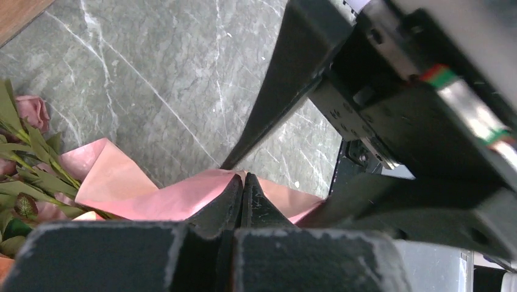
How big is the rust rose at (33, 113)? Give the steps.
Physical span ≈ 3.2 cm
Edge pixels: (27, 95), (38, 128)
Span in pixels = √((38 − 27)² + (128 − 95)²) = 35 px
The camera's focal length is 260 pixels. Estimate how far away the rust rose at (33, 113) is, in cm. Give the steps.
Depth = focal length × physical span ÷ span in pixels = 260 × 3.2 ÷ 35 = 23.8 cm
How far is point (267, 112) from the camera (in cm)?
12.3
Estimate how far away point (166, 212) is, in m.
0.260
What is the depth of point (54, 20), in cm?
29.5
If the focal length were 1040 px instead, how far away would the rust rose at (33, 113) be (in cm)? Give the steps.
Depth = focal length × physical span ÷ span in pixels = 1040 × 3.2 ÷ 35 = 95.1 cm
